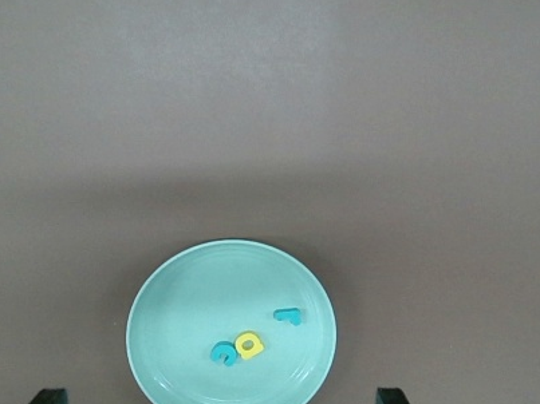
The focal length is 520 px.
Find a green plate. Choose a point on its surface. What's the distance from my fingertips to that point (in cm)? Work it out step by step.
Where the fingertips would meet: at (223, 399), depth ≈ 16.4 cm
Green plate: at (220, 290), depth ≈ 50.3 cm
Ahead = object depth − fingertip depth = 50.3 − 16.4 = 33.9 cm
Right of the fingertips ≈ -2.4 cm
Down from the fingertips ≈ 2.2 cm
Distance = √(ahead² + right² + down²) = √(33.9² + (-2.4)² + 2.2²) = 34.1 cm
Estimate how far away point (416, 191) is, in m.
0.502
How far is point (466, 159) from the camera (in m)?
0.500
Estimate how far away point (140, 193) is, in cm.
48.4
